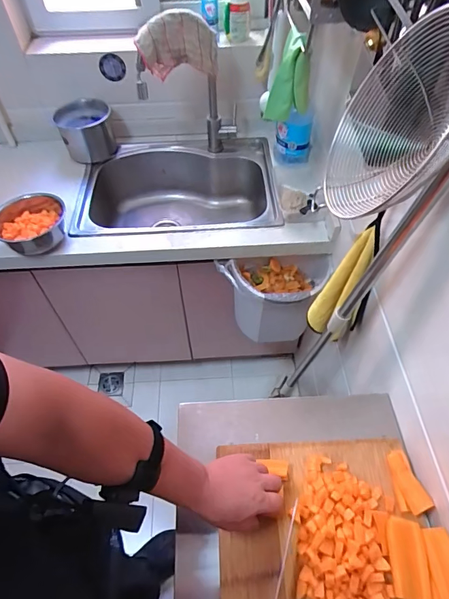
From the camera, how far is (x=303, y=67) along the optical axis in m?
0.767

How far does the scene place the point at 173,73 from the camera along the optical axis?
1.043 m

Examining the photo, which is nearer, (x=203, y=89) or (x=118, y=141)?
(x=203, y=89)

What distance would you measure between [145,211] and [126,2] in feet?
1.977

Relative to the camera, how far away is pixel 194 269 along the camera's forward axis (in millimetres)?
1261

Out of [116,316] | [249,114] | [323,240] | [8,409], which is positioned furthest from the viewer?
[116,316]

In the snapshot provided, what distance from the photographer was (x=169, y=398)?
1.602m

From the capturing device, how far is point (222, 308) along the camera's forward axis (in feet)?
4.575

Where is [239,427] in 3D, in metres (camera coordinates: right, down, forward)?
(0.027, 0.230, 0.701)

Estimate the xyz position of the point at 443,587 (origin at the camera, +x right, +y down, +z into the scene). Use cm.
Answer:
(29.8, 39.2, 53.4)

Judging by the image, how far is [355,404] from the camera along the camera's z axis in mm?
744

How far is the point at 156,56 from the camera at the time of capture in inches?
37.95

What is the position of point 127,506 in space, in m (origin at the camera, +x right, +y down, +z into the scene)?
(-0.113, 0.241, 0.456)

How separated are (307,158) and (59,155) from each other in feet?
2.668

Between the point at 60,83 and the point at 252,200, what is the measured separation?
693mm

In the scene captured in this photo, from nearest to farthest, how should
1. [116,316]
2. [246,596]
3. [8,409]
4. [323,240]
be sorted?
[8,409] < [246,596] < [323,240] < [116,316]

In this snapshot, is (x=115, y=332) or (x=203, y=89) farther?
(x=115, y=332)

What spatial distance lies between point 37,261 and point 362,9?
89.6 centimetres

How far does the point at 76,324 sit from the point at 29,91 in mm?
761

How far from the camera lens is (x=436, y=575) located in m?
0.542

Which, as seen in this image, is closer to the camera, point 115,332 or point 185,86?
point 185,86

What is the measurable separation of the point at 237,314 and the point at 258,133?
2.031 feet

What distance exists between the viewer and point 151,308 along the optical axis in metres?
1.386
